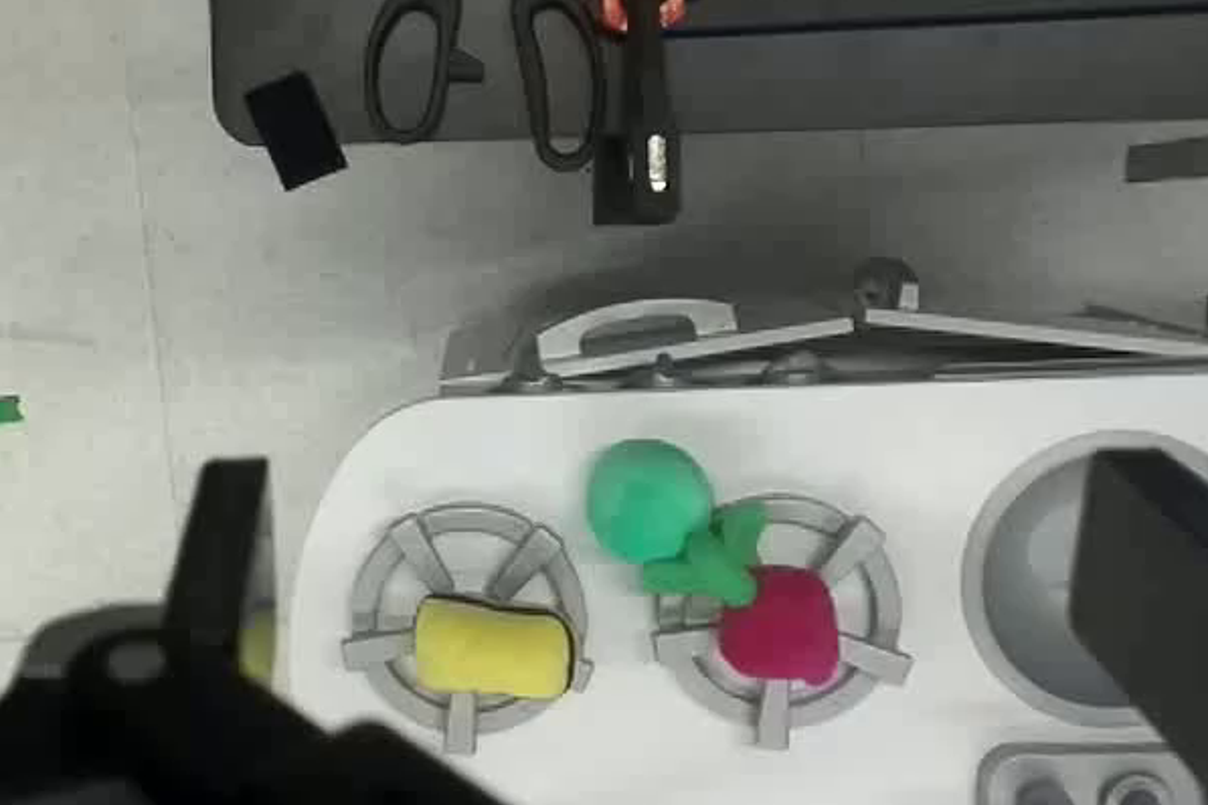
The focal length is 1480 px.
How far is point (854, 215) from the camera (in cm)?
128.8
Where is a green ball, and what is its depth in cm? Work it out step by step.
Location: (646, 482)
Opposite edges: (588, 506), (711, 494)
Apparent size = √((711 − 588)² + (506 − 494)²) = 124 px
Real size ≈ 6.6 cm
Depth = focal length × real size / apparent size = 1480 × 6.6 / 124 = 78.8 cm
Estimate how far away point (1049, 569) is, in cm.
83.2
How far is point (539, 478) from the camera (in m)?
0.844
